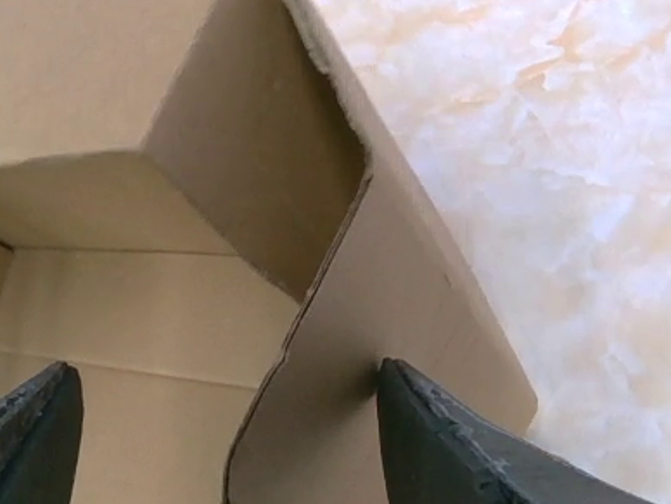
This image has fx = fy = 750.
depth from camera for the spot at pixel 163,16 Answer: The camera is 5.5 in from the spot at pixel 163,16.
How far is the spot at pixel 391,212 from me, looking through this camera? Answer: Roughly 6.5 in from the viewpoint.
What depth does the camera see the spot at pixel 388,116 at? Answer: The spot at pixel 388,116 sits about 14.8 in away.
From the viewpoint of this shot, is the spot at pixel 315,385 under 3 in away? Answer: no
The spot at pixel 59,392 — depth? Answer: It's 4.8 in away.
